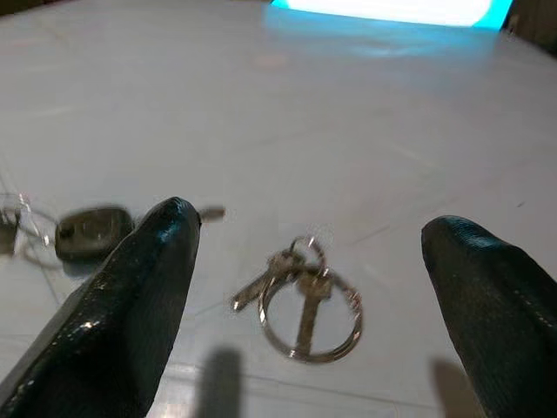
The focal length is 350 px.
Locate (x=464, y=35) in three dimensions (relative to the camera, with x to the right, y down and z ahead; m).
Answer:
(0.419, -0.374, 0.777)

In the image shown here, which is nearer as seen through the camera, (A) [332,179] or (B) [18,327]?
(B) [18,327]

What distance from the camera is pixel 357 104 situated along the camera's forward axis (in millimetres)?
340

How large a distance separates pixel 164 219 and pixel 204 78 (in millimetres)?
330

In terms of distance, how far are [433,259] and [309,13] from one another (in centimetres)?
86.5

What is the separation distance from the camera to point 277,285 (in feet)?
0.54

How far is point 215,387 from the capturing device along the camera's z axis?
127 mm

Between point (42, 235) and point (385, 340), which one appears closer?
point (385, 340)

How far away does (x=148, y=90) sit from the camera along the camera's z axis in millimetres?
345

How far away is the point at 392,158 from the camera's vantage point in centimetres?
26.1

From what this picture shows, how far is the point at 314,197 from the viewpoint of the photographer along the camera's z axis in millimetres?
217

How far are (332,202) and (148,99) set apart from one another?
0.21m

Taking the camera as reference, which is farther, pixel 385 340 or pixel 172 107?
pixel 172 107

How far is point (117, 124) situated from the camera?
28.4 cm

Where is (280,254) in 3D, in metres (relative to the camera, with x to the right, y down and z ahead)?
(0.003, 0.025, 0.178)

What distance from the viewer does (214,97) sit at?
339mm

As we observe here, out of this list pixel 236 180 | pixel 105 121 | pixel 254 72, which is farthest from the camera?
pixel 254 72

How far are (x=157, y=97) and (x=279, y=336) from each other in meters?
0.27

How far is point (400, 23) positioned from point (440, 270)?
87.2cm

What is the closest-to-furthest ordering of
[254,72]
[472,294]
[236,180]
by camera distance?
[472,294]
[236,180]
[254,72]

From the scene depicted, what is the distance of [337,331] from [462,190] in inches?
5.65

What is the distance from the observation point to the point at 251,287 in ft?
0.53

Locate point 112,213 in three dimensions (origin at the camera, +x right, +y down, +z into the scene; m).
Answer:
(-0.085, 0.005, 0.184)
